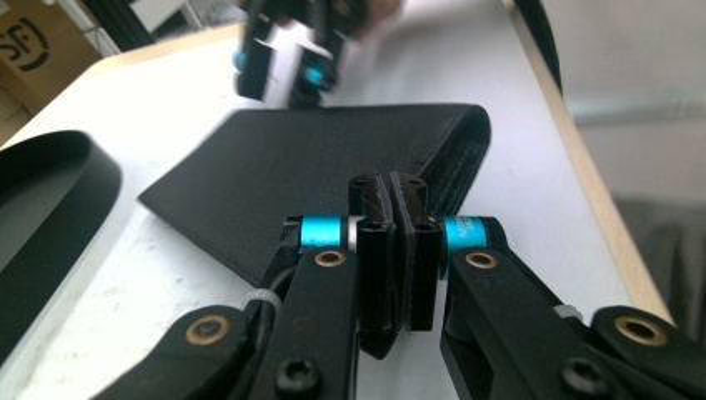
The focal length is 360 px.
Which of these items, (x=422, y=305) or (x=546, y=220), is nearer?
(x=422, y=305)

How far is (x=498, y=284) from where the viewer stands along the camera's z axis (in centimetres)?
6.7

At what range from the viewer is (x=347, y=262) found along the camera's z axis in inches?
2.92

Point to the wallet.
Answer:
(317, 157)

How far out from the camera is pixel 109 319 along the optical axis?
0.186 metres

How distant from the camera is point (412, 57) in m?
0.259

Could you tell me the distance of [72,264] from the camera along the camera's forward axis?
0.722 ft

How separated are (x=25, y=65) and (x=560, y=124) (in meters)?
2.559

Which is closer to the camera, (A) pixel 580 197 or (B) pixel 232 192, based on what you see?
(A) pixel 580 197

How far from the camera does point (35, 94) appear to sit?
1936 millimetres

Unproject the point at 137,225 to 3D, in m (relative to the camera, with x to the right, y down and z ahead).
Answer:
(-0.138, 0.016, 0.229)

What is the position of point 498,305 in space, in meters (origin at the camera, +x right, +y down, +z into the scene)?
(0.025, 0.018, 0.062)

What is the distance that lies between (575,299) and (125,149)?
13.00 inches

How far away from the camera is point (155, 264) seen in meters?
0.202

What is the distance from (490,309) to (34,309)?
24.5 cm

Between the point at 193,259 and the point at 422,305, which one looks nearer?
the point at 422,305

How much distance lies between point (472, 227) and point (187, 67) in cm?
38.2

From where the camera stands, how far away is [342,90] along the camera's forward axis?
259mm
